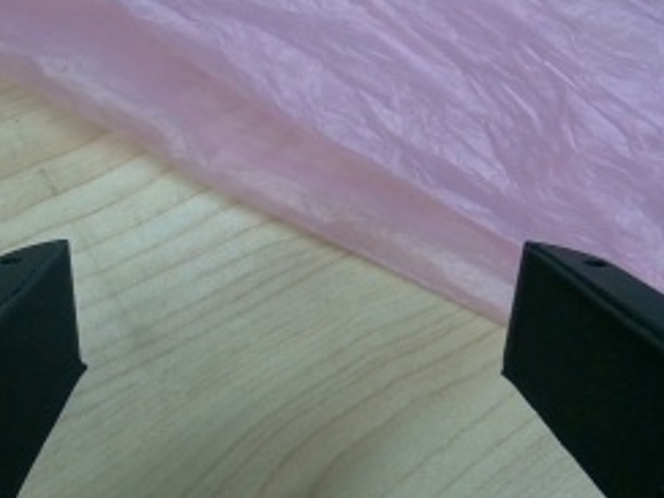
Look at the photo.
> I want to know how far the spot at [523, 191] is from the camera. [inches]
It's roughly 7.1 in from the lens.
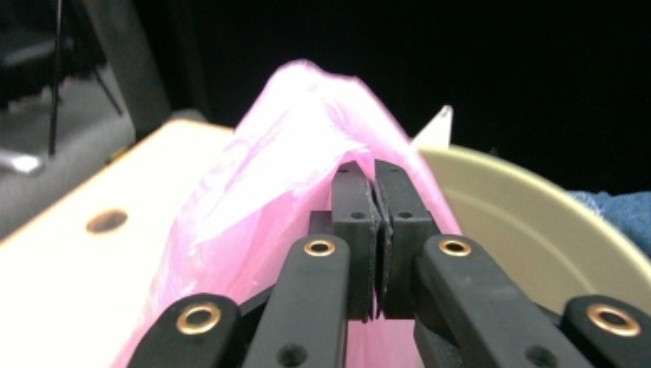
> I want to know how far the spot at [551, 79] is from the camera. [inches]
It's roughly 38.4 in from the lens.
